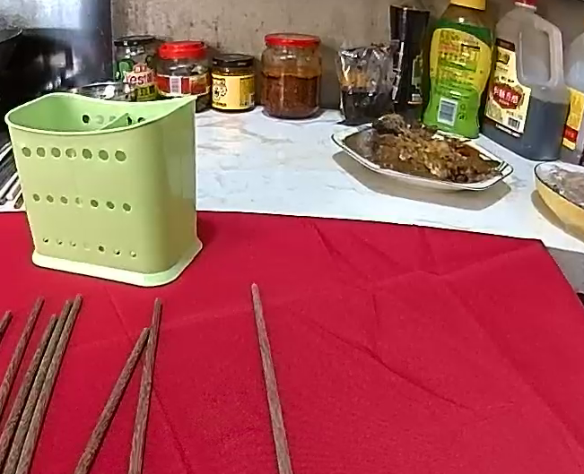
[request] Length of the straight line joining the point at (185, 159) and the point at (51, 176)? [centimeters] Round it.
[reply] 10 centimeters
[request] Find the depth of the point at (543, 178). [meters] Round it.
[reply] 0.62 meters
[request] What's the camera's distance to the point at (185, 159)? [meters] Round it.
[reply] 0.42 meters
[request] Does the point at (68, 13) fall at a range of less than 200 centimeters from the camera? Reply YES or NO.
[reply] YES
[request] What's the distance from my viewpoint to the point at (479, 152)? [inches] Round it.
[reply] 28 inches
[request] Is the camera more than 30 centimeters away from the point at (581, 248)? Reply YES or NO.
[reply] YES
